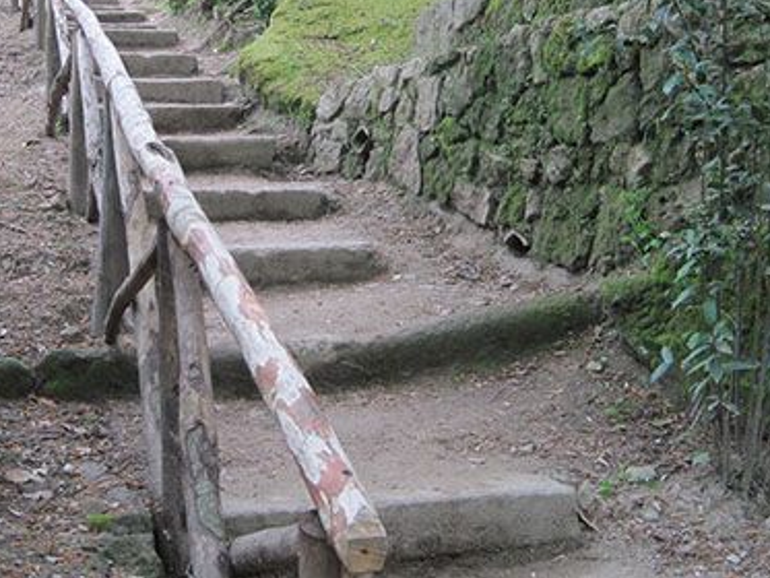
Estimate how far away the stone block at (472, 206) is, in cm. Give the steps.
Endpoints: (458, 180), (490, 225)
Actual size ≈ 26.2 cm
Size in pixels = √((490 - 458)² + (225 - 180)²) = 55 px
Focal length ≈ 1160 px
Depth = focal length × actual size / size in pixels = 1160 × 26.2 / 55 = 552.6 cm
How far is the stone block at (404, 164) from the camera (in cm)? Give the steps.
Endpoints: (406, 125), (411, 194)
Actual size ≈ 36.8 cm
Size in pixels = √((411 - 406)² + (194 - 125)²) = 69 px
Depth = focal length × actual size / size in pixels = 1160 × 36.8 / 69 = 618.7 cm
